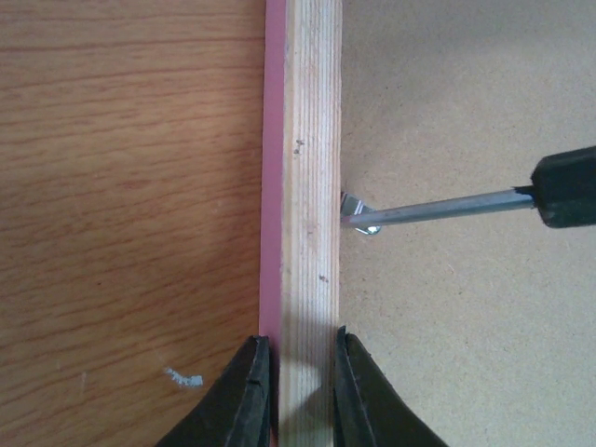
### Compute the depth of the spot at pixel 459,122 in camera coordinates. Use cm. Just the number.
12.6

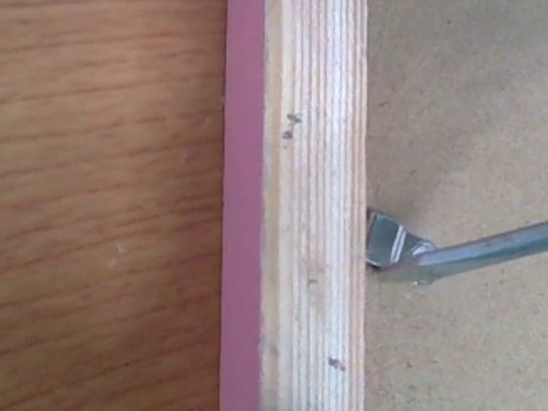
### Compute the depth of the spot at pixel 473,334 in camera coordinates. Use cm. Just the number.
11.4

